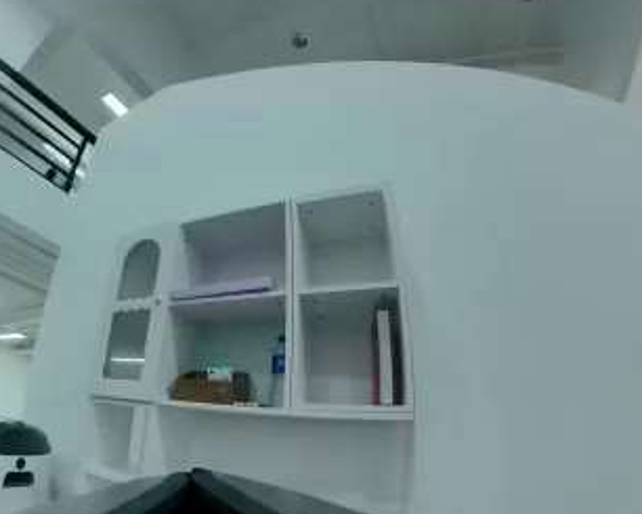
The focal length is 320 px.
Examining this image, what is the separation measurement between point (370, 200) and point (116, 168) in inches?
69.07

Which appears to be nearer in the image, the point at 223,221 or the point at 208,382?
the point at 208,382

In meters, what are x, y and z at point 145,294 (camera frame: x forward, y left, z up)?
(0.943, 0.577, -0.118)

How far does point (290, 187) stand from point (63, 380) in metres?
1.498

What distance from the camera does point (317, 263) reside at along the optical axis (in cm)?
116.7

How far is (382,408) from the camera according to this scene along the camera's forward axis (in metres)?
0.706

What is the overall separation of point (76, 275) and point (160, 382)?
1.240m

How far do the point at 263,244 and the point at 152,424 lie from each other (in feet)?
2.374

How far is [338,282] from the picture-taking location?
1124 millimetres

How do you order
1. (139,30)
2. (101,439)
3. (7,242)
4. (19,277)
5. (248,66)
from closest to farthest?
(101,439), (7,242), (19,277), (139,30), (248,66)

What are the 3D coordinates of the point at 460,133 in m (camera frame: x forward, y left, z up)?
(1.263, -0.552, 0.473)

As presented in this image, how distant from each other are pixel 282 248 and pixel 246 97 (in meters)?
1.074

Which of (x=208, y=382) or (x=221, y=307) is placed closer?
(x=208, y=382)

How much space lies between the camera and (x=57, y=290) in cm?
150.9

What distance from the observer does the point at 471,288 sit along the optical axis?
99.3cm

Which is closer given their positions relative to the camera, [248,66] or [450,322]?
[450,322]

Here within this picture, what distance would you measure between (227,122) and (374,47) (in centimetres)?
266.1

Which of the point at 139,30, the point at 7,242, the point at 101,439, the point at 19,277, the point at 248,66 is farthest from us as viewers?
the point at 248,66

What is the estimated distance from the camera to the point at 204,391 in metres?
0.817

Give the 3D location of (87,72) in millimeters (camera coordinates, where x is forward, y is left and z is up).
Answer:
(2613, 2292, 2151)

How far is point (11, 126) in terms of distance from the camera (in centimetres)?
160.8

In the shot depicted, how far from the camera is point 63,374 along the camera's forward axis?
1.202 m

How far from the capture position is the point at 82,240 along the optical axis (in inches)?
64.31
